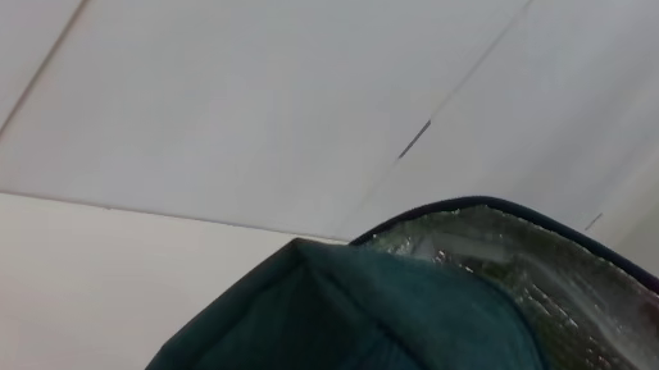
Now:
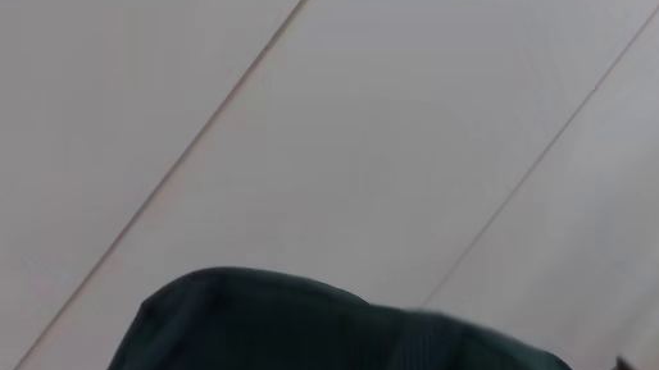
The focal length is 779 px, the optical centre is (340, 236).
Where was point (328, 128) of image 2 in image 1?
out of view
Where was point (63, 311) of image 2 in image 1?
[32, 87]
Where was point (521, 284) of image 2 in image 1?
[587, 41]
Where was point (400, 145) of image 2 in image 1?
out of view
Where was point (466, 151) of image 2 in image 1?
out of view
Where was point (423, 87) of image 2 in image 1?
out of view
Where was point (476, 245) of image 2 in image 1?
out of view
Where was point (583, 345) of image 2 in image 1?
[643, 106]
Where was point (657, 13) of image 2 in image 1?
out of view
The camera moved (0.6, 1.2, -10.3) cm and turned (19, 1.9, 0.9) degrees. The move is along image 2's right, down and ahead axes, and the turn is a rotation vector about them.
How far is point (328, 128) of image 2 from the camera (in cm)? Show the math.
Match in image 1: out of view, so can't triangulate
Depth by eye ≈ 56.6 cm
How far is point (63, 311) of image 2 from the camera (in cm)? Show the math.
Match in image 1: (32, 87)
Lens distortion: small
With the camera's turn undone = (32, 87) rotated by (-19, -1.9, -0.9) degrees = (3, 353)
Shift in x = 3 - 63 = -60 px
Pixels from centre = 3 - 340 = -337 px
Depth = (focal length × move right - pixels from centre × move ahead) / shift = (779 × 0.6 - (-337) × (-10.3)) / (-60) = (467.4 - 3471.1) / (-60) = -3003.7 / (-60) = 50.1 cm
